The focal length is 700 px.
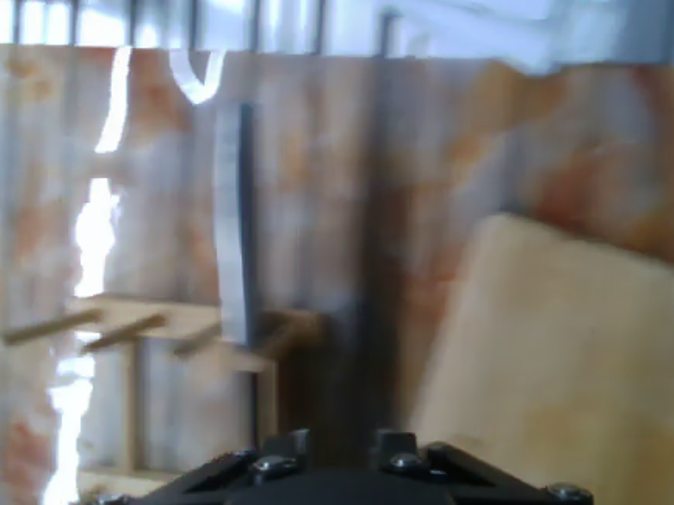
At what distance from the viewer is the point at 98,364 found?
461 millimetres

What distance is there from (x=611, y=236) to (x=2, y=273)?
1.263 ft

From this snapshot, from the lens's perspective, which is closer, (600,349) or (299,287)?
(600,349)

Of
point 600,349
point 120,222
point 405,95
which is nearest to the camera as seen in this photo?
point 600,349

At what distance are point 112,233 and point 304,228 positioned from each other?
0.416 ft

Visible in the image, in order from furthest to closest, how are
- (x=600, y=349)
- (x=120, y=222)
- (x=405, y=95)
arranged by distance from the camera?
(x=120, y=222), (x=405, y=95), (x=600, y=349)

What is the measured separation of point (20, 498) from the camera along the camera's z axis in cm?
47.8

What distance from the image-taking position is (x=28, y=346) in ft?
1.540

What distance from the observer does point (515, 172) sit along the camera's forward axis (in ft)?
1.320

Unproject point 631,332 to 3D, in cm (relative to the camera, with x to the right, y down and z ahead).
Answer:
(16.0, 4.3, 37.9)

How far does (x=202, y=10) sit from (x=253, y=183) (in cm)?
15.5

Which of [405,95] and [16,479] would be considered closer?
[405,95]

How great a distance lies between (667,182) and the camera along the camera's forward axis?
1.269 feet

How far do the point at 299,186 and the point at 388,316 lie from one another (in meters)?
0.096

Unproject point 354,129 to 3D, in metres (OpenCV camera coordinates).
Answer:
(0.010, -0.074, 0.419)

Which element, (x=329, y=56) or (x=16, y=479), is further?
(x=16, y=479)

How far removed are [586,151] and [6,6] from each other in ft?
1.224

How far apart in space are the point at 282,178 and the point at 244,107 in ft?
0.308

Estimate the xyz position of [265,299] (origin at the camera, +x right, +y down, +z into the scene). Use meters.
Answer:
(-0.044, 0.029, 0.436)

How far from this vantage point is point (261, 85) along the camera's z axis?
0.428 meters

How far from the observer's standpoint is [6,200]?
466 mm

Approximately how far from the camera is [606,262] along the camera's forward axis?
1.243ft

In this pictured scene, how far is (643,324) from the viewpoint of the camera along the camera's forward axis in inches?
14.86
